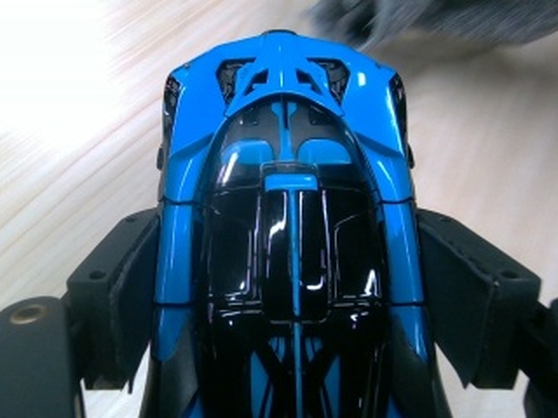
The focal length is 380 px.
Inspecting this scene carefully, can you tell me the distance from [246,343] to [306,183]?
0.112 feet

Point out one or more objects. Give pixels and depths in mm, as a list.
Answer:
- blue toy car (285, 216): 77 mm

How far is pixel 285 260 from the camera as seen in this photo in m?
0.075

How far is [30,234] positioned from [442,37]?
0.299m

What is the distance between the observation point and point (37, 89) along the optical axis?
0.698 feet

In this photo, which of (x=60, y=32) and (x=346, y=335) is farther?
(x=60, y=32)

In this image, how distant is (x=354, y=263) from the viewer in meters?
0.078

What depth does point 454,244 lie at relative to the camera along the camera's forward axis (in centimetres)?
7.7

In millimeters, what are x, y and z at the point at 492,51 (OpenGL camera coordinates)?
(154, 115, -286)

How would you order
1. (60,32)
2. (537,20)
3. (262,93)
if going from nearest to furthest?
(262,93), (537,20), (60,32)

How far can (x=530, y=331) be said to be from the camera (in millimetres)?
64

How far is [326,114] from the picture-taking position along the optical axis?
0.296 ft

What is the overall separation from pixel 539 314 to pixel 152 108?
8.14 inches

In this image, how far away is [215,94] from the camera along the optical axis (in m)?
0.091

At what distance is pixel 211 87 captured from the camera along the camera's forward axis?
92mm

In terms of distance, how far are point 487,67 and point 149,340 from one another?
0.961 feet

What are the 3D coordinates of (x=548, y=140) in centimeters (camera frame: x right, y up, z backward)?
(16.7, 4.3, -24.9)

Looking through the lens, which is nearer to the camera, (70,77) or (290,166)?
(290,166)
